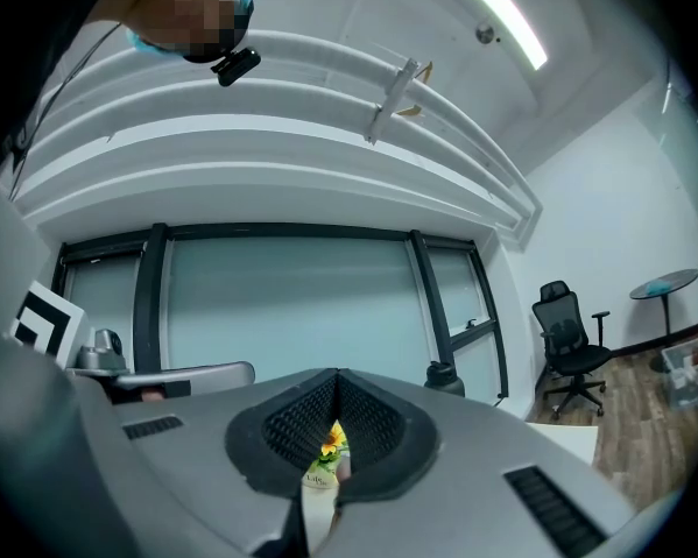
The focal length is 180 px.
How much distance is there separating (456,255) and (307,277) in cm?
145.9

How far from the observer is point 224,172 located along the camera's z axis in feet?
2.024

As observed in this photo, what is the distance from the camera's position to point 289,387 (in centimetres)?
8.0

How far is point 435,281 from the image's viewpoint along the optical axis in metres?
1.210

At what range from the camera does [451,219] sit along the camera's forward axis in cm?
122.9

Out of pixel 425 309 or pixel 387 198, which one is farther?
pixel 425 309

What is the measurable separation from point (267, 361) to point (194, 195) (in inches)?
33.93

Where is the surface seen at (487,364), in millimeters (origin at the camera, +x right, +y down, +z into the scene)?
(1316, 788, 1331)

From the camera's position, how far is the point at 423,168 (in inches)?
40.06

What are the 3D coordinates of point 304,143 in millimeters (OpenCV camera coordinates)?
(-214, -681, 746)

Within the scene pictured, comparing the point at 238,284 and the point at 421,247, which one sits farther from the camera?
the point at 421,247

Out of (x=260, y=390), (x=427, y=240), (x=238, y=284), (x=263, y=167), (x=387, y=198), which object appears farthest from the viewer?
(x=427, y=240)

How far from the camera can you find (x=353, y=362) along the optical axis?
3.025 feet

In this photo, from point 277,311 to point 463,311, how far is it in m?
1.479

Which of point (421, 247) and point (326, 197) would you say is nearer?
point (326, 197)

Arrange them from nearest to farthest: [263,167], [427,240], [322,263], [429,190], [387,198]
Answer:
[263,167], [387,198], [322,263], [429,190], [427,240]

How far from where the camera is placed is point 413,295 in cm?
123.5

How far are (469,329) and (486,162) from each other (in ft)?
7.985

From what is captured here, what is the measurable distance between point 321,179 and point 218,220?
0.595m

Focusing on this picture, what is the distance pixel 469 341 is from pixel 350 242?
123.2 cm

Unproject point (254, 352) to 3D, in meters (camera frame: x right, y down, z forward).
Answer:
(-0.458, 0.359, 0.753)

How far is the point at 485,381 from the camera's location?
4.130 feet

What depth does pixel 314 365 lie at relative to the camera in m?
0.841
